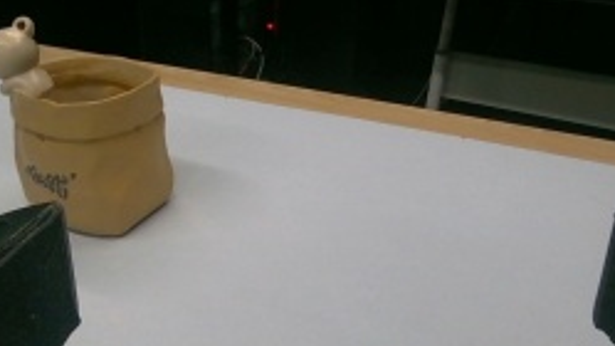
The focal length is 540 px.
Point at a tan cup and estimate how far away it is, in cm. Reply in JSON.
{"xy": [92, 164], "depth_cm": 26.2}
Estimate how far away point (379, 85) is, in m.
1.832
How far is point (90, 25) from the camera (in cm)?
161.0
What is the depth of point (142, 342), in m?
0.226
